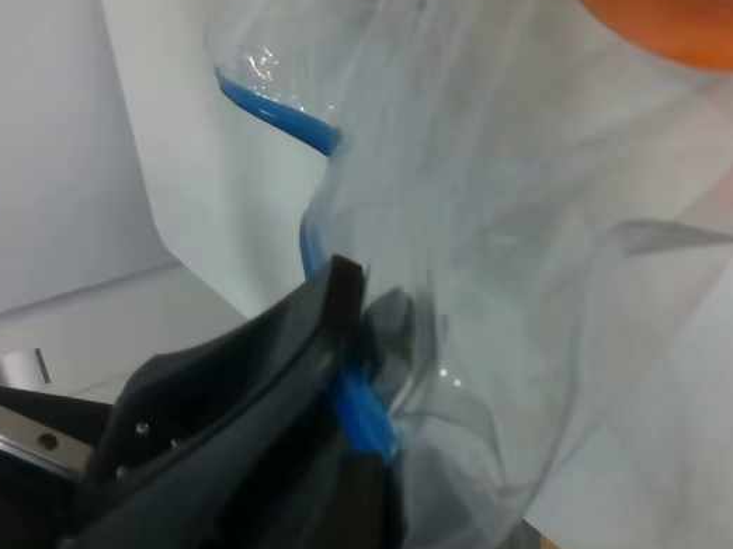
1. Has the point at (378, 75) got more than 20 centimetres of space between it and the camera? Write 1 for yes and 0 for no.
1
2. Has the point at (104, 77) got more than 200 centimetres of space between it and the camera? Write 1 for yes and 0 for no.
0
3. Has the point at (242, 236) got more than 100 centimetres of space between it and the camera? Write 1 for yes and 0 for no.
0
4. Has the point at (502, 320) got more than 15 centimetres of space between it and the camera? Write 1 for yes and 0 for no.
1
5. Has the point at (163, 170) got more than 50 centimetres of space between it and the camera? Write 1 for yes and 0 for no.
1
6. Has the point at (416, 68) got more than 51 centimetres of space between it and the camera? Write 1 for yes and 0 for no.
0
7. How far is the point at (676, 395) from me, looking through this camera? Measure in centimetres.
30.2 centimetres
